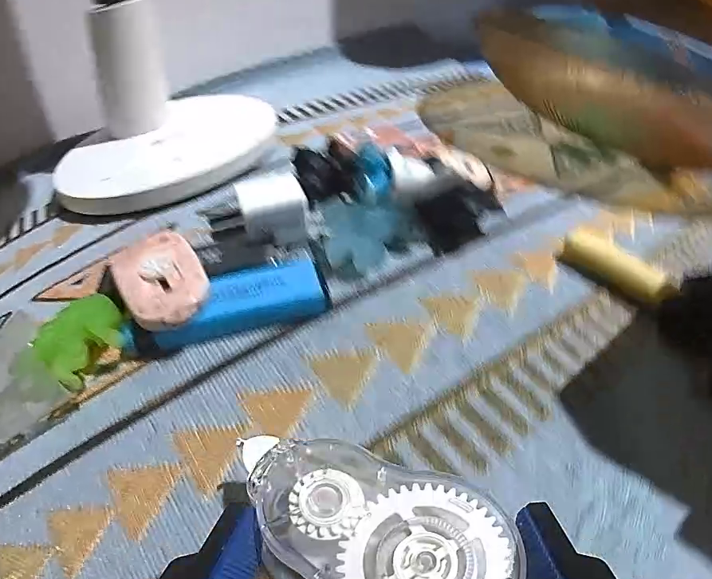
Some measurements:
### Judging from the image, how far is the green toy located at (78, 337) from the spot at pixel (470, 120)? Report lengths in cm. Reply in plain English.
It comes to 30.3 centimetres.

### How far is the pink case located at (158, 290) from me, looking through this camera? Report lengths in cm. Reply in plain English.
The pink case located at (158, 290) sits about 17.5 centimetres away.

### Let me know the depth of the blue box located at (253, 301). Report lengths in cm. Reply in plain English.
Roughly 18.2 centimetres.

### What's the z-distance of the green toy located at (78, 337) from the camera? Report lengths in cm. Reply in plain English.
About 16.1 centimetres from the camera.

### Tell me the distance from the viewpoint to the spot at pixel (619, 195). Report lengths in cm. Reply in plain English.
It's about 27.3 centimetres away.

### Which sits in front relative to the camera, the spot at pixel (136, 165) or the spot at pixel (23, 494)? Reply in plain English.
Should be the spot at pixel (23, 494).

